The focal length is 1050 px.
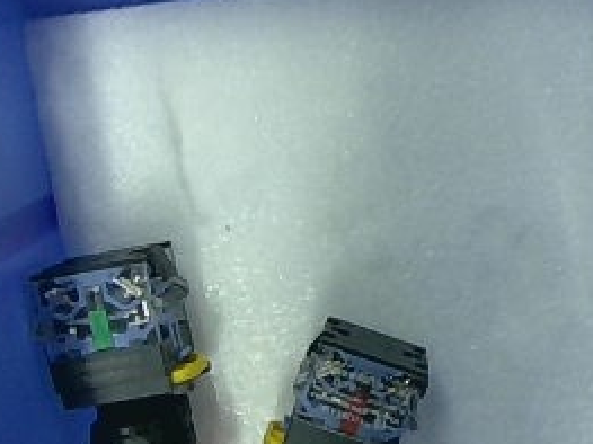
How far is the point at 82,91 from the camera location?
1.044 ft

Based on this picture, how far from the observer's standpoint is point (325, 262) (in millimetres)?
320

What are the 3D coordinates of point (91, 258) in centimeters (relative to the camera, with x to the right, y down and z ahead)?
(-5.9, 1.0, 31.7)

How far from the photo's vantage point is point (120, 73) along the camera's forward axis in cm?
31.6

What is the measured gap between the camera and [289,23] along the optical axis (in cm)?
30.9

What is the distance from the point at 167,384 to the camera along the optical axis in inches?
11.86

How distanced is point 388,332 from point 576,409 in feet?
0.210

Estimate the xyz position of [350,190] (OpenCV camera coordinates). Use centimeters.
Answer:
(1.6, -1.0, 31.6)

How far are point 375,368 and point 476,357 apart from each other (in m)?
0.041

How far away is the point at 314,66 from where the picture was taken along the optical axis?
31.0 cm

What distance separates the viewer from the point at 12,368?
0.952 ft

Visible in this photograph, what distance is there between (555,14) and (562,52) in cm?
1.1

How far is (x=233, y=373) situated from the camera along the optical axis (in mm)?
330

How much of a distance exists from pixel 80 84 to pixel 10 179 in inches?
1.43

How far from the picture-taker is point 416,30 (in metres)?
0.305

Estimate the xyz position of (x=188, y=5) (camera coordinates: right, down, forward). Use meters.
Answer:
(-0.031, -0.063, 0.311)

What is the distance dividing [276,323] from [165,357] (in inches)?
1.51
